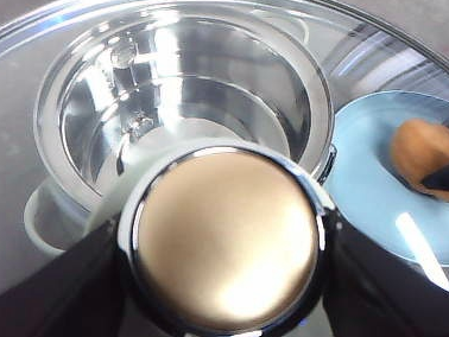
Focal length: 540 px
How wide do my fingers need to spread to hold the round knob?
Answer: Roughly 35 millimeters.
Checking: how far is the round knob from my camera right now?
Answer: That's 107 millimeters.
